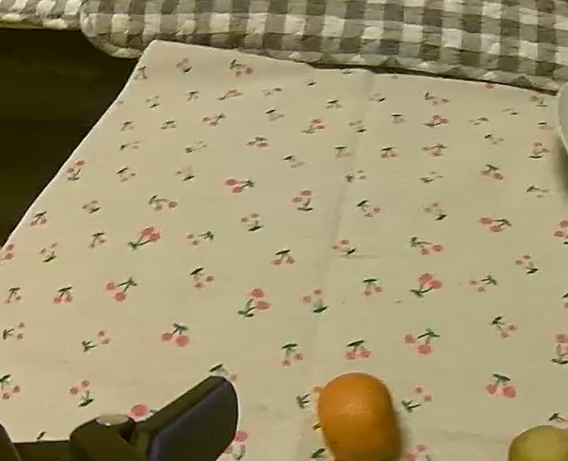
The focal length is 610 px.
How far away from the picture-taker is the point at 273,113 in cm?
42.0

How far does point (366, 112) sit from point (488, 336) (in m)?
0.200

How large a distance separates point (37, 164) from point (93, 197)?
29.6 centimetres

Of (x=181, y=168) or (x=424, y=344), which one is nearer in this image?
(x=424, y=344)

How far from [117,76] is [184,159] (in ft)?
0.579

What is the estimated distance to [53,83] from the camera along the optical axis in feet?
1.735

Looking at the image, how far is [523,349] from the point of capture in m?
0.266

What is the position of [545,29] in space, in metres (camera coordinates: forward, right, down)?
(0.431, 0.203, -0.164)

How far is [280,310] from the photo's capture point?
29.0 cm

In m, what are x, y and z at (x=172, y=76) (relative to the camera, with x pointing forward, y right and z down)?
(0.446, -0.088, -0.116)

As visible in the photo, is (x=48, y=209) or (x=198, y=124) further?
(x=198, y=124)

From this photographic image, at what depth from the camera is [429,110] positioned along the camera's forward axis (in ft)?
1.386

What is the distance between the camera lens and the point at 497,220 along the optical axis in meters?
0.335

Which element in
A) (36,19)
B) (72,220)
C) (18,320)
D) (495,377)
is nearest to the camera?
(495,377)

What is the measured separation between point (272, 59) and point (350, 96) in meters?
0.074

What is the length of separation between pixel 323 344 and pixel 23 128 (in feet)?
1.470

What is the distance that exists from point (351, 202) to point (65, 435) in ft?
0.657

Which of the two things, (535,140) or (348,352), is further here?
(535,140)

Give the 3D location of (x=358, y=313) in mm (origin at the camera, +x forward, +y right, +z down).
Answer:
(287, 35, 40)

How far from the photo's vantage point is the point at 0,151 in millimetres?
609

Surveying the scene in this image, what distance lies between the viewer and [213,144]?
39.2 centimetres

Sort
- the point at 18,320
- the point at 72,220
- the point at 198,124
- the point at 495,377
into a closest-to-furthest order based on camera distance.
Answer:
the point at 495,377 < the point at 18,320 < the point at 72,220 < the point at 198,124

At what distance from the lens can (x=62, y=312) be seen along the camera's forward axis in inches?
11.47
